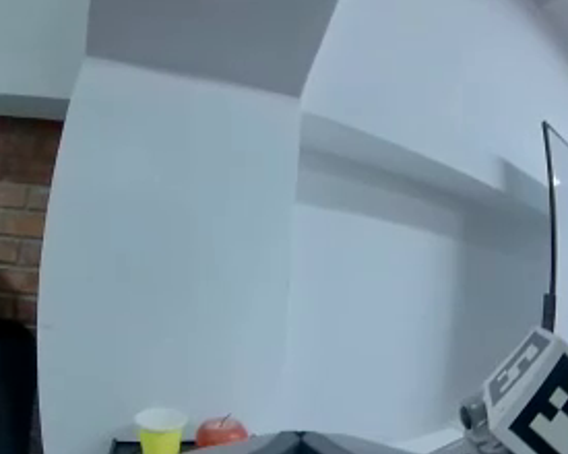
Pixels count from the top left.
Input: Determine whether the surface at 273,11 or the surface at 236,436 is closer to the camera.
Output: The surface at 236,436.
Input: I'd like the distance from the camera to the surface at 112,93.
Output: 49.4cm.
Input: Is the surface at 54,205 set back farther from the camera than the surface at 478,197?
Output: No.
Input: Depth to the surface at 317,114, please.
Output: 65.7cm.
